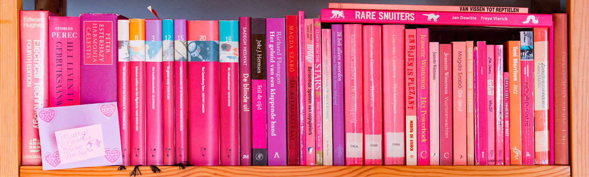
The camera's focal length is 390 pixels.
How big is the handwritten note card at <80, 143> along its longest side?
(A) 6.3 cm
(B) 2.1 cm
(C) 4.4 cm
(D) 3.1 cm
A
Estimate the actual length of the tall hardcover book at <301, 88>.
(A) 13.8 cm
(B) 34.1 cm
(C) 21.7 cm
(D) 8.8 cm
C
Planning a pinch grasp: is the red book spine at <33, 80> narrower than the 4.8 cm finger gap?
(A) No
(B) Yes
B
